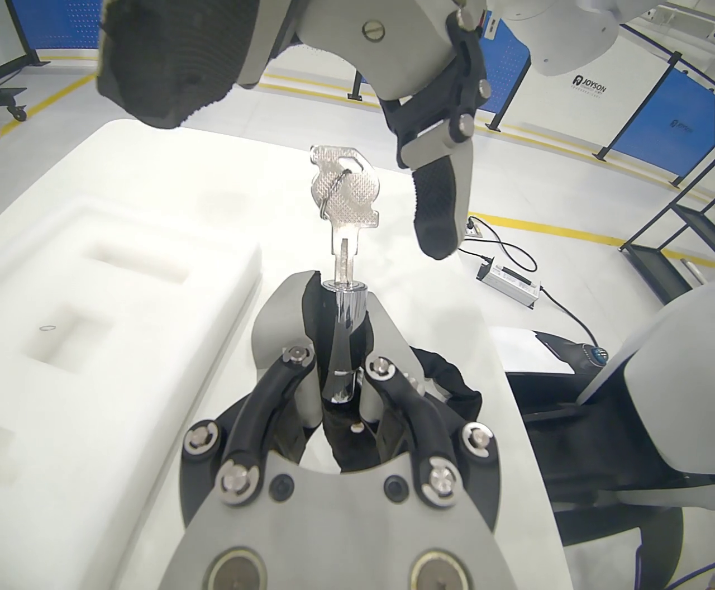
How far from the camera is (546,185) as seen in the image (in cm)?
207.9

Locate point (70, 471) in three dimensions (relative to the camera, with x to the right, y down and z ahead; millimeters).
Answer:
(-158, 99, 139)

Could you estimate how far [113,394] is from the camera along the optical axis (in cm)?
17.0

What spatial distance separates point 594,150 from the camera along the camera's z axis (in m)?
2.762

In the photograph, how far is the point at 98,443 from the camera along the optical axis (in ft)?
0.495

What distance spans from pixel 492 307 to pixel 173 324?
4.141ft

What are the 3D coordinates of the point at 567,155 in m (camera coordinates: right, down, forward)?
(2.371, -1.528, 2.645)

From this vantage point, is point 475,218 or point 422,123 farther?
point 475,218

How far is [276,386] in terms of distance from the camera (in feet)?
0.278

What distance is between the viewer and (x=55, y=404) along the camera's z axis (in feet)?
0.520

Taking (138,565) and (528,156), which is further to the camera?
(528,156)

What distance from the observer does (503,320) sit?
45.02 inches

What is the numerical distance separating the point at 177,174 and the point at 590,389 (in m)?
0.869

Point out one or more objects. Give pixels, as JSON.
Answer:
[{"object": "key", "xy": [344, 193]}]

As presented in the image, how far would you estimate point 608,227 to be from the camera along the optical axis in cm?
185.3

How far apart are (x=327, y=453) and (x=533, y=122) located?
147.84 inches

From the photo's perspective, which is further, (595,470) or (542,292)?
(542,292)

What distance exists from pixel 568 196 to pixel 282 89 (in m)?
2.575
